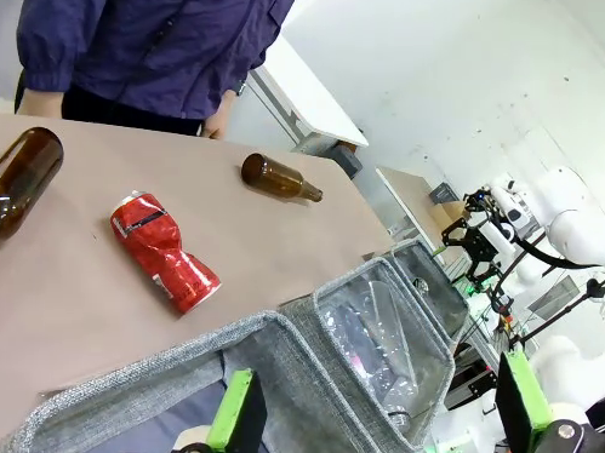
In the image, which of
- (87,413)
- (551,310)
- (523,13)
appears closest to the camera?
(87,413)

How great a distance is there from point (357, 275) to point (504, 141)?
3.418 metres

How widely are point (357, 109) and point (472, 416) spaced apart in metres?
3.478

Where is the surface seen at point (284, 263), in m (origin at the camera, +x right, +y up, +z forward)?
(-0.027, -0.055, 0.647)

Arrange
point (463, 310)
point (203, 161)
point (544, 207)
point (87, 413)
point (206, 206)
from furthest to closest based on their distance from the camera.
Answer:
point (463, 310) → point (544, 207) → point (203, 161) → point (206, 206) → point (87, 413)

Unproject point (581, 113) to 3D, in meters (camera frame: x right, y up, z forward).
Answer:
(2.342, 1.007, 3.116)

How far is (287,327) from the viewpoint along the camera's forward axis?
0.399 m

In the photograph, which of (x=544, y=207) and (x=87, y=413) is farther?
(x=544, y=207)

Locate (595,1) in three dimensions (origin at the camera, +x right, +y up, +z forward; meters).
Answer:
(2.197, 1.780, 2.508)

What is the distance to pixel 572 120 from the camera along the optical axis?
3.162m

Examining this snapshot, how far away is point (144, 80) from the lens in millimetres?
627

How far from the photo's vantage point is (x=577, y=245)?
679mm

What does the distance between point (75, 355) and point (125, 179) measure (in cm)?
24.2

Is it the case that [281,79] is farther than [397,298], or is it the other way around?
[281,79]

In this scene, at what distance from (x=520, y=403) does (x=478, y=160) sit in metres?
3.838

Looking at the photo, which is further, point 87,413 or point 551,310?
point 551,310

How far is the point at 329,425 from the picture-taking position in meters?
0.388

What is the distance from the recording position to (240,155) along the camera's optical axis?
2.528ft

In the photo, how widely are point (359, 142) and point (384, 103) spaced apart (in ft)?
8.274

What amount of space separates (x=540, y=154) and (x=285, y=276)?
345.1 cm

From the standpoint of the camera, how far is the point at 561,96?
10.495ft

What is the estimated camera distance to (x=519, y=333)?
240.7cm

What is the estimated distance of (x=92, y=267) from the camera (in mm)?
377
